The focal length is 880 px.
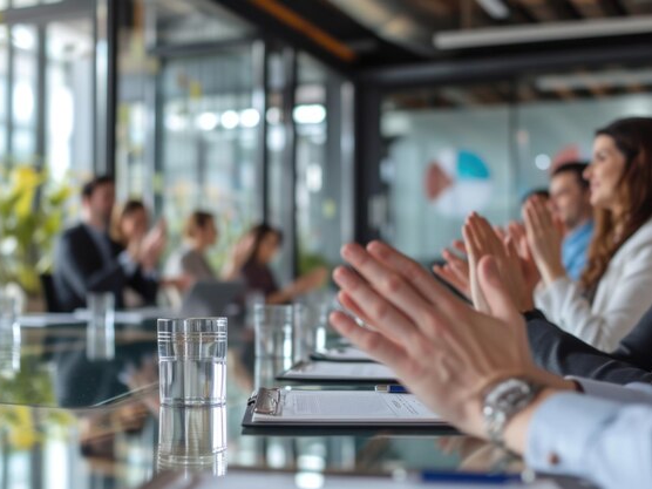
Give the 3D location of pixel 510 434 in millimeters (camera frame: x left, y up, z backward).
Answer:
(-177, -182, -842)

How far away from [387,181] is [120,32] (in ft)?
12.8

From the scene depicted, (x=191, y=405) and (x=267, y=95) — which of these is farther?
(x=267, y=95)

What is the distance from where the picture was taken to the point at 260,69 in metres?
7.28

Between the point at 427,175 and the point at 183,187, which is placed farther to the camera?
the point at 427,175

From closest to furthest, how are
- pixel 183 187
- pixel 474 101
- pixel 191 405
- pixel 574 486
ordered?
pixel 574 486
pixel 191 405
pixel 183 187
pixel 474 101

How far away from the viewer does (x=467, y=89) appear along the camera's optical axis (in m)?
8.64

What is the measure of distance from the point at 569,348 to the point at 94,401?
74 centimetres

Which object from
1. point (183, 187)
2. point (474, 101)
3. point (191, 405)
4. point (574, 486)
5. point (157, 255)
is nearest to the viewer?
point (574, 486)

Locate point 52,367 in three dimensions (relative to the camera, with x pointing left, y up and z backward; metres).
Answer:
(0.53, -0.24, -1.70)

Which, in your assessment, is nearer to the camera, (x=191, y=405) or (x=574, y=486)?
(x=574, y=486)

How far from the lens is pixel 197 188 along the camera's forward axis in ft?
24.1

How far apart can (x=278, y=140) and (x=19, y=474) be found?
7026mm

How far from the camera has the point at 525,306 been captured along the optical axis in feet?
5.17

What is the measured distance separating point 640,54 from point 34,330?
6.51 metres

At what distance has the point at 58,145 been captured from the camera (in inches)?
222

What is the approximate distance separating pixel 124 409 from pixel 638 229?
1820mm

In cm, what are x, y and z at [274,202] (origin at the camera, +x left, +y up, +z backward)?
(45, 37, -773)

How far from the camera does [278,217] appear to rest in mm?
7804

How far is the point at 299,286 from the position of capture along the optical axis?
20.0 feet

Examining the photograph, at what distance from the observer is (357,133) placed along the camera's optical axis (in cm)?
896

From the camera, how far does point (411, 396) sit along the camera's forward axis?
1258 millimetres

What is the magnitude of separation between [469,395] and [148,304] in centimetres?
450
